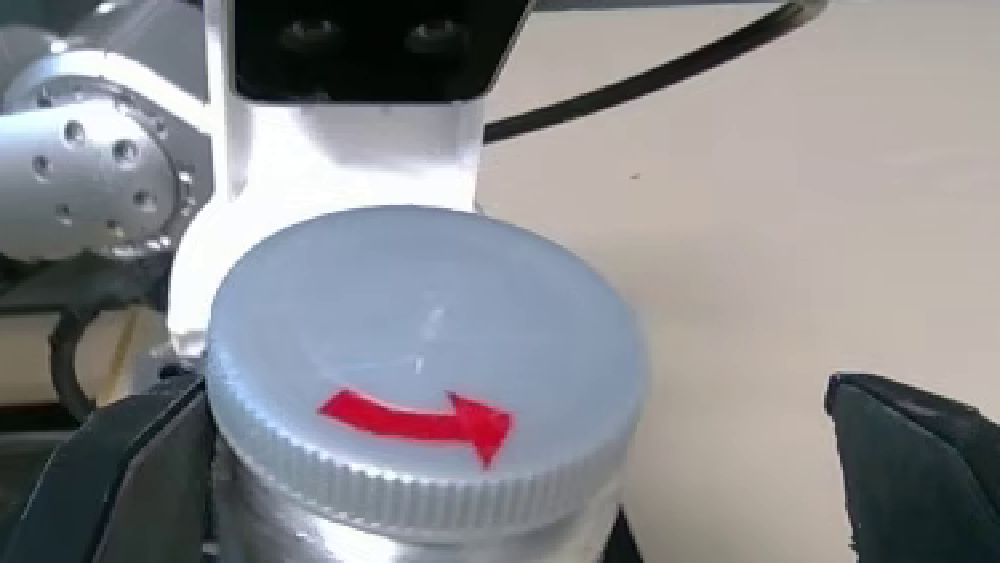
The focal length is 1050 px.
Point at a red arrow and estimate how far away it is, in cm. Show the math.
Position in the image: (484, 425)
Edges: (339, 391), (503, 441)
Span in pixels = sqrt((503 - 339)**2 + (441 - 391)**2) = 171 px
Actual span ~ 1.9 cm
Distance from the camera = focal length * actual span / span in pixels = 1050 * 1.9 / 171 = 11.7 cm
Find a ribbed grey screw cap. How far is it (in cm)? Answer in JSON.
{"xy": [422, 372], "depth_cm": 12.0}
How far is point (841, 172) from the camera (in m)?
0.55
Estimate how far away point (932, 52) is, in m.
0.67
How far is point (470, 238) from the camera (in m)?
0.14
